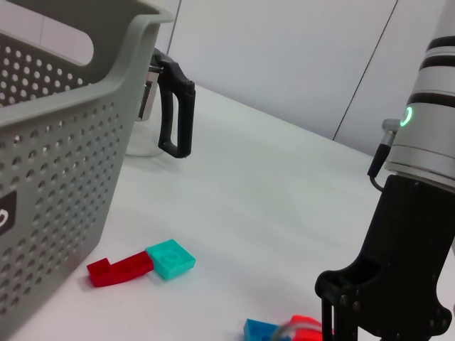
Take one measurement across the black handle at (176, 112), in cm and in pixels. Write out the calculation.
True span ≈ 11.1 cm
Endpoints: (173, 61), (179, 158)
Span in the image = √((179 - 173)² + (158 - 61)²) = 97 px
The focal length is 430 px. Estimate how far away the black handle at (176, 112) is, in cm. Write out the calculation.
Depth = focal length · true span / span in the image = 430 · 11.1 / 97 = 49.2 cm
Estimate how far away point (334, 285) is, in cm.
26.1
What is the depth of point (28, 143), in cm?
19.6
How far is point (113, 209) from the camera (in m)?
0.420
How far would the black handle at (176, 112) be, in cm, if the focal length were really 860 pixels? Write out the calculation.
Depth = focal length · true span / span in the image = 860 · 11.1 / 97 = 98.4 cm
